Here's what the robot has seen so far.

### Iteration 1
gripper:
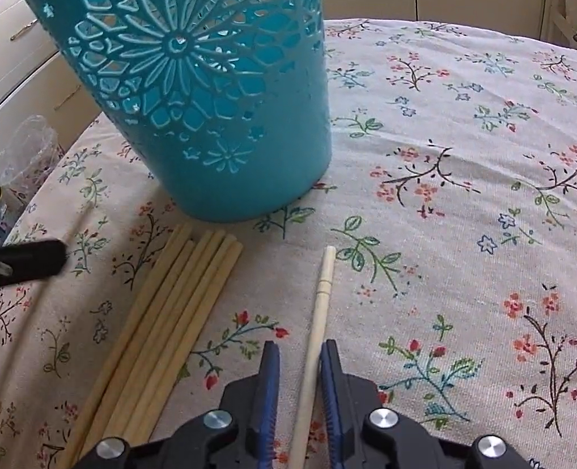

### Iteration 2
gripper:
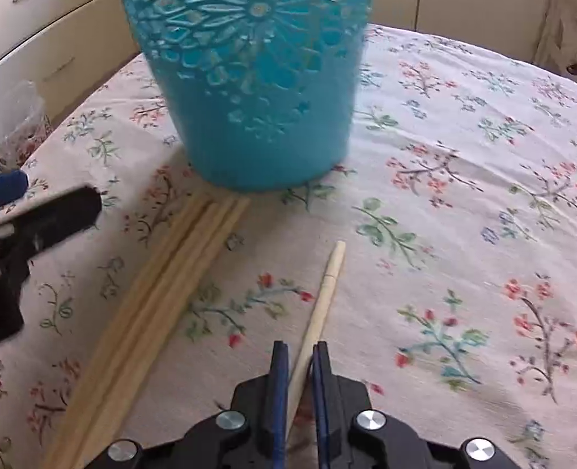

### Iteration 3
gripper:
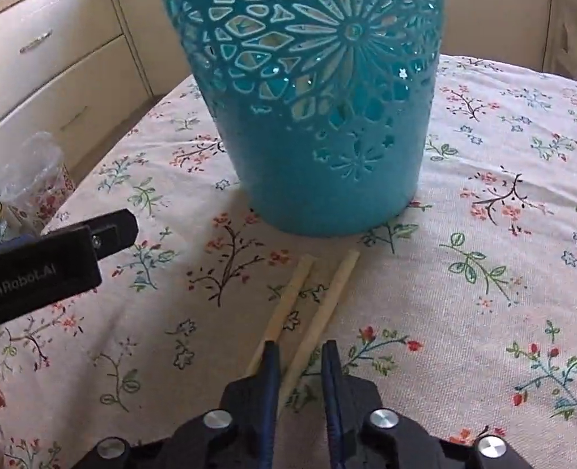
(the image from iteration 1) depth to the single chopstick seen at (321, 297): 140 millimeters
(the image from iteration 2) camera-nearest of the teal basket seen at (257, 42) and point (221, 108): The teal basket seen at (257, 42)
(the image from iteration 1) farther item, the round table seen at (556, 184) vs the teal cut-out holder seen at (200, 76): The round table
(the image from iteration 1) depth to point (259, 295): 148 millimeters
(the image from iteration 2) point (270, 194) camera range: 181 millimeters
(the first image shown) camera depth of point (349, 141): 196 millimeters
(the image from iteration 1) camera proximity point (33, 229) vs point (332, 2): Point (33, 229)
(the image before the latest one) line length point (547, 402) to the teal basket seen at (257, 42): 179 millimeters
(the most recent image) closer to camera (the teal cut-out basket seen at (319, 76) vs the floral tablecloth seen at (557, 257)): The teal cut-out basket
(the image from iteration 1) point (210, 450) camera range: 65 millimeters
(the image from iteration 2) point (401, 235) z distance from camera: 158 millimeters
